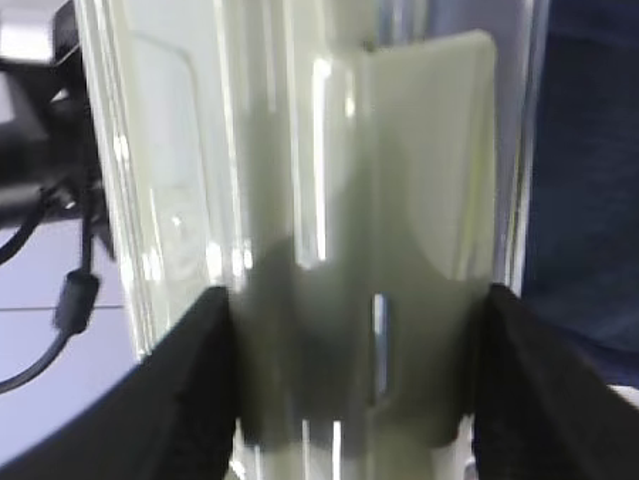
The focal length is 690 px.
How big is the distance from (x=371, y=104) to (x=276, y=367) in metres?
0.045

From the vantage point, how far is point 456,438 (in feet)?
0.380

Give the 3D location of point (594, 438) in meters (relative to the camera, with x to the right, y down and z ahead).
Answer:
(0.029, 0.021, 0.075)

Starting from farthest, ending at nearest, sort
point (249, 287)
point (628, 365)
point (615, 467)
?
point (628, 365)
point (249, 287)
point (615, 467)

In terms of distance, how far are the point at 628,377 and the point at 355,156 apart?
28.5 centimetres

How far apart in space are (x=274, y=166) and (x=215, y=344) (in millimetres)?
26

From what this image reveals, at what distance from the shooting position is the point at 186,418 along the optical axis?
84 millimetres

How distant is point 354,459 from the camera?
109 millimetres

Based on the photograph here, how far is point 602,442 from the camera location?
0.242ft

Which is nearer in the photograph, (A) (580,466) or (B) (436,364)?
(A) (580,466)

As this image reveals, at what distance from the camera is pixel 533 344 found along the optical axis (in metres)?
0.095

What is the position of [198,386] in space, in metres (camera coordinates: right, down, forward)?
(-0.015, 0.018, 0.090)

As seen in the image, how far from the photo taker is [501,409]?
3.79 inches

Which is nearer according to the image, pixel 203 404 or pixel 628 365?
pixel 203 404

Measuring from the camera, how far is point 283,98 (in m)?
0.091

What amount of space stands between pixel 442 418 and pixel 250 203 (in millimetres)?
46

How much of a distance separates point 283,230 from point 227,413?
28 millimetres

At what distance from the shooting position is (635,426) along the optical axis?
0.077 meters

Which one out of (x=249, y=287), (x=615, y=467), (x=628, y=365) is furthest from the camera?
(x=628, y=365)

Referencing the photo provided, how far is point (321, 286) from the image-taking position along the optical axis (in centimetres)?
9.8

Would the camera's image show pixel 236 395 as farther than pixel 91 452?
Yes

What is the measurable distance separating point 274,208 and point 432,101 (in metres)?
0.027

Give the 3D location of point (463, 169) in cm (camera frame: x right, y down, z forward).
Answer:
(2.0, -1.0, 9.3)
